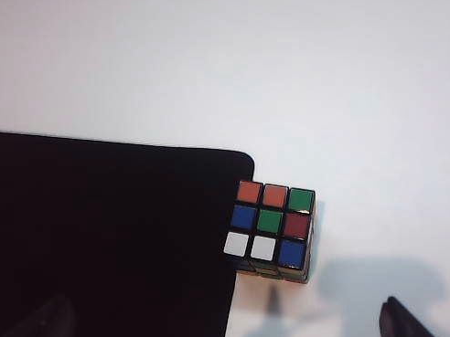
Query: What's the horizontal offset of the cube at 269,237 from the tool tip in this view? [inches]
Result: right 0.3 in
Query: What distance along the pointing axis separates the jaws from the cube at 269,237? [inches]
Result: 5.8 in
